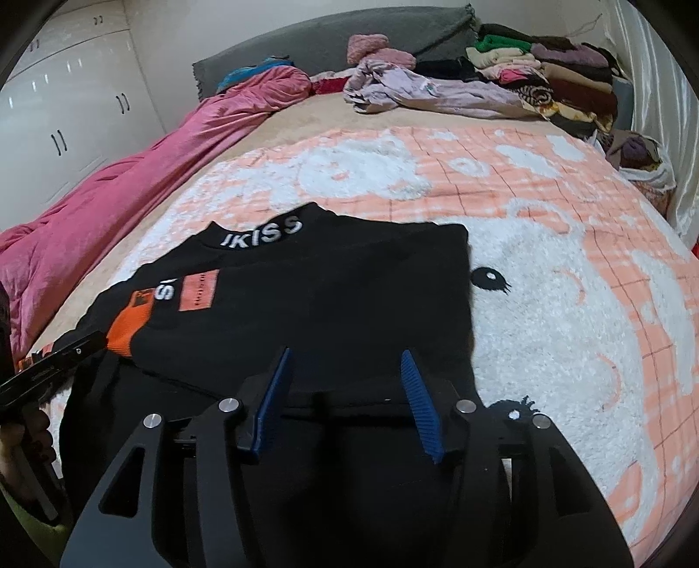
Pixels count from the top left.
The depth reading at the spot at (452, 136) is 44 centimeters.
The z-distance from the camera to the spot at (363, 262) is 21 centimeters.
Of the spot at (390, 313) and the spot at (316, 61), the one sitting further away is the spot at (316, 61).
